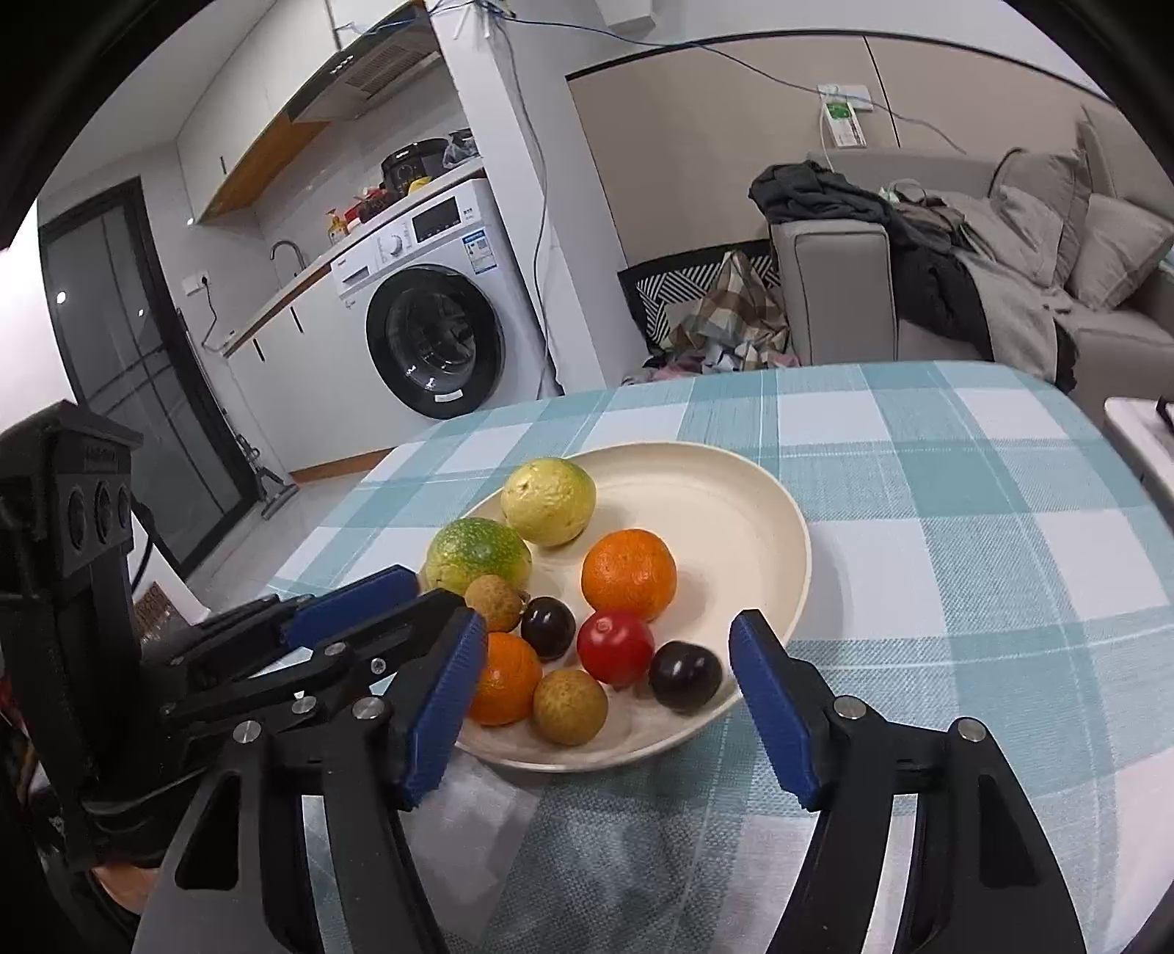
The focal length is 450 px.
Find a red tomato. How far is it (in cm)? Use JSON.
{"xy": [614, 646], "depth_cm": 15.3}
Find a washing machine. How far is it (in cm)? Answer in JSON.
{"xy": [434, 344], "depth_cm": 133.2}
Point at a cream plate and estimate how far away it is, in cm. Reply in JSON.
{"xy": [734, 500], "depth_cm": 22.6}
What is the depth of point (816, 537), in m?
0.20
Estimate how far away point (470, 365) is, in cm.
121.9
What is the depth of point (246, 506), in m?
1.76
